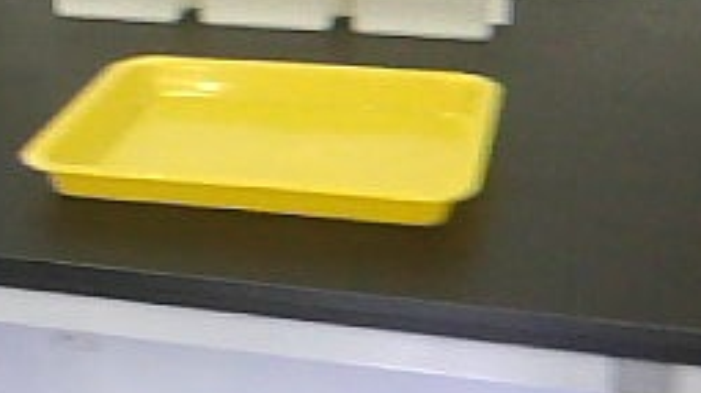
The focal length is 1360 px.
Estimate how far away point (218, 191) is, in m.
0.964
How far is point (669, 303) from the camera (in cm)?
84.3
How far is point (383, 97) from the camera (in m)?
1.147
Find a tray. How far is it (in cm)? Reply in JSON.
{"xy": [215, 133], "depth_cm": 112.4}
